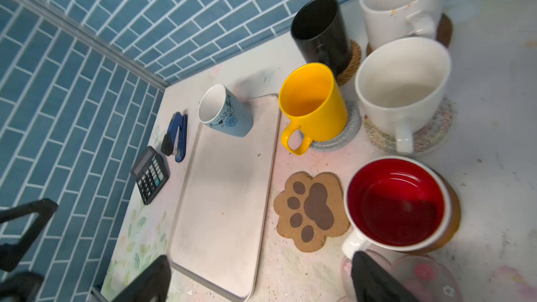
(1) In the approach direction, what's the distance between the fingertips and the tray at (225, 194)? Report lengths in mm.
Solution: ~294 mm
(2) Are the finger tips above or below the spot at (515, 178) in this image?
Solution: below
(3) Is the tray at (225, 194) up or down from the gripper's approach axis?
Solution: down
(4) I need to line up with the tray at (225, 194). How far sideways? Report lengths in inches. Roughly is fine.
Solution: 3 in left
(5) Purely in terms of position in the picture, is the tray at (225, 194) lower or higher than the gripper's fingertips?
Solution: higher
